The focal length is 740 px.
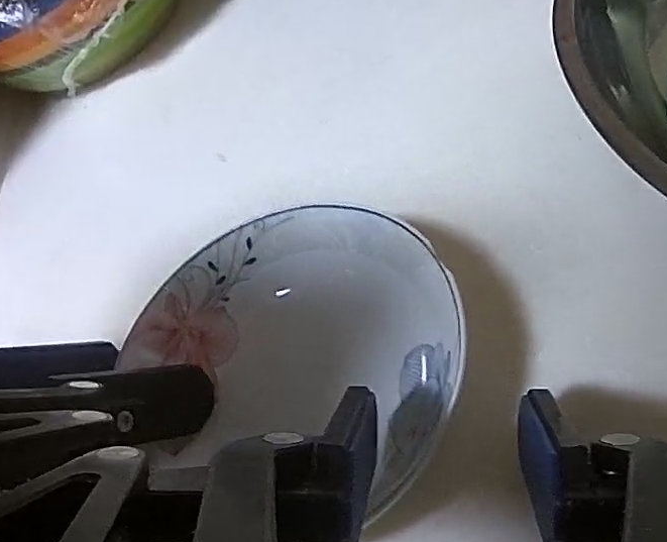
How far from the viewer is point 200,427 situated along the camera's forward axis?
184 mm

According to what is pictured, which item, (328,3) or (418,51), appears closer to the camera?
(418,51)

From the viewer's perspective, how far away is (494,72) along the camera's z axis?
0.253 meters

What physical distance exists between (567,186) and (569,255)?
0.083 feet

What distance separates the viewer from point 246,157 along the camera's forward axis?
0.927 ft

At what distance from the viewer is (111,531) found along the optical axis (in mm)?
77

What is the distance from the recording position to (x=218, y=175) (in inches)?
11.19

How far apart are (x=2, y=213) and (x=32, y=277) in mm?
63

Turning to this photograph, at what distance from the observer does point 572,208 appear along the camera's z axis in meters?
0.206

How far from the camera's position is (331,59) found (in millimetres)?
299

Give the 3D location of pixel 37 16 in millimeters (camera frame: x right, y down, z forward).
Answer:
(-138, -112, 311)

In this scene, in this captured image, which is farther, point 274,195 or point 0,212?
point 0,212

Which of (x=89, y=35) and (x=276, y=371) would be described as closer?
(x=276, y=371)

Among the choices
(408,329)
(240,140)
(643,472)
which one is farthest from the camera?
(240,140)

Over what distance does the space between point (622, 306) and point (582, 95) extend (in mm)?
55

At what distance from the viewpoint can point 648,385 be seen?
0.548ft

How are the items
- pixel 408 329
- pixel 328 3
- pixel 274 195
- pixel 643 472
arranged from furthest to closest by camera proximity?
pixel 328 3, pixel 274 195, pixel 408 329, pixel 643 472

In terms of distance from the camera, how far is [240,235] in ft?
0.650

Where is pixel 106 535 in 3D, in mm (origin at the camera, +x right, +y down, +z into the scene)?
(-25, 28, 74)

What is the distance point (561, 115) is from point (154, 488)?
0.603 ft

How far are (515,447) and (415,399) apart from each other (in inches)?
1.06

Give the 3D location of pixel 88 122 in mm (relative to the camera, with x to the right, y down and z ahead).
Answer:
(-124, -72, 357)

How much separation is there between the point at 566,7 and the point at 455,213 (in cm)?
7.0
